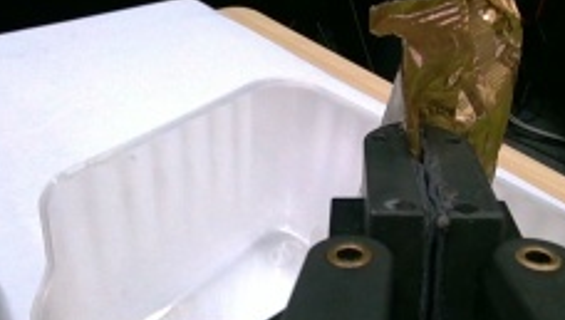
Input: The surface at (481,311) is how far from the camera, in inches?
Output: 2.9
Input: Depth of the surface at (18,33) minus depth of the surface at (457,182), in inches?
Output: 15.1
Input: Which one is closer up, the surface at (95,65) or the surface at (548,88)?
Output: surface at (95,65)
Input: Checking: how far is the surface at (18,33) from the surface at (291,234), in inches?
Output: 12.1
Input: Work out how far the surface at (291,234) is from the camera's viewpoint. Measure in inches.
Output: 12.0
Input: I'd like the distance from the camera to the surface at (229,43). Measure in inches.
Output: 19.0
Input: Distance of the surface at (457,182) relative to the surface at (548,88), in inches?
Output: 70.3
